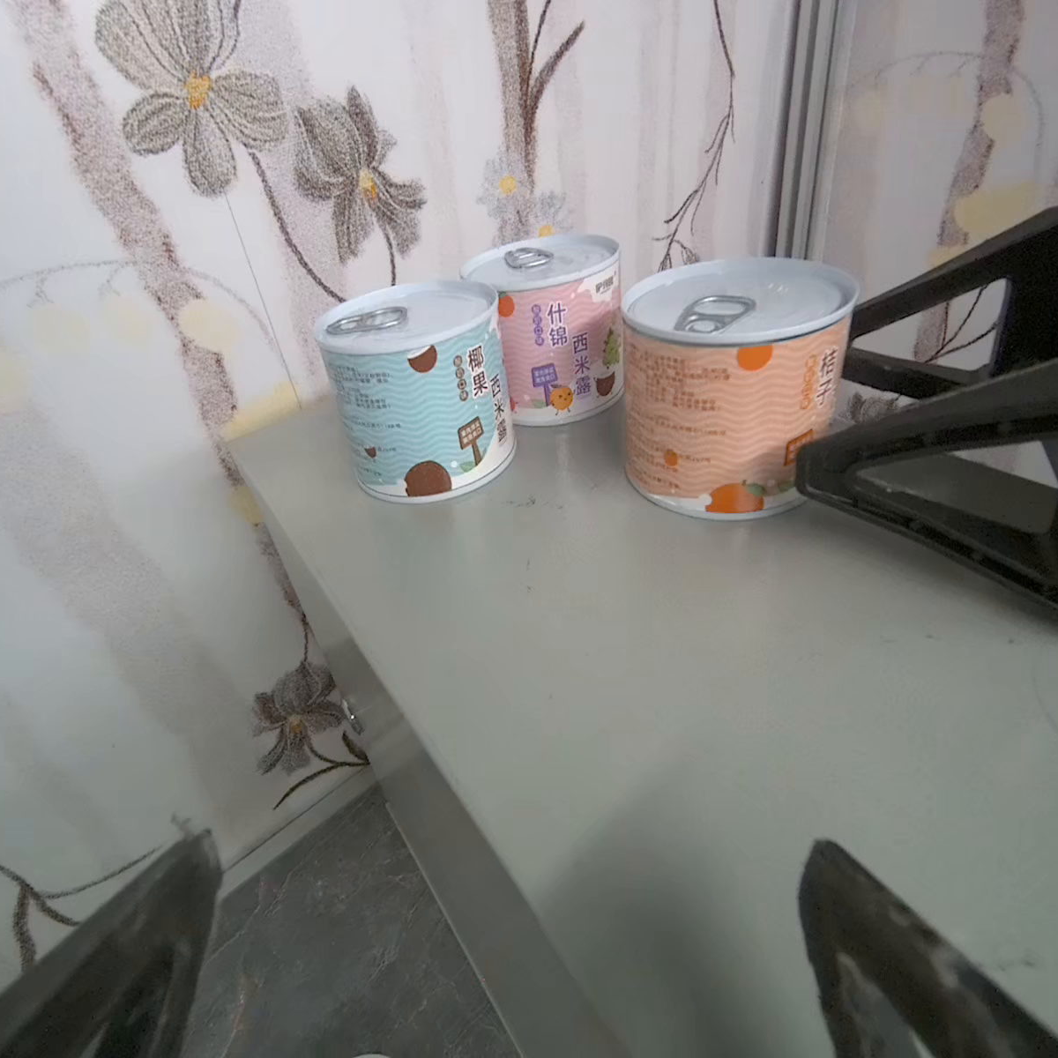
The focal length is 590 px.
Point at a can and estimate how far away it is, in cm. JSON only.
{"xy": [734, 328], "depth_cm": 17.8}
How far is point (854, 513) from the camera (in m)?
0.170
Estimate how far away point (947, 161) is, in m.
0.573
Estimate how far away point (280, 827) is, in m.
0.539
